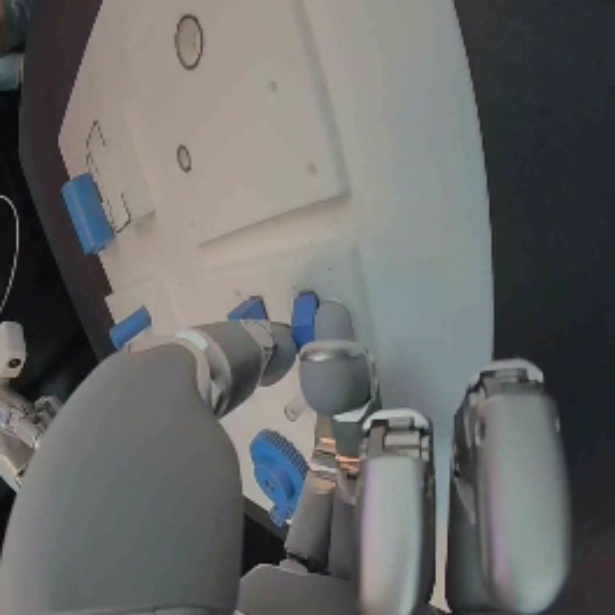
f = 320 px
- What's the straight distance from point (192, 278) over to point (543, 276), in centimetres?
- 20.0 cm
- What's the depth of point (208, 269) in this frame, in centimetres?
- Its depth is about 19.5 cm.
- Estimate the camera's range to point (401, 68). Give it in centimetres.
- Estimated at 9.6 cm.
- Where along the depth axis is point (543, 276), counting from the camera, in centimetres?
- About 9.5 cm from the camera.
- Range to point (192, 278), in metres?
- Looks like 0.211 m.
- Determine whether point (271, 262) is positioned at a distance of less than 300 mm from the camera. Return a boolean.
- true
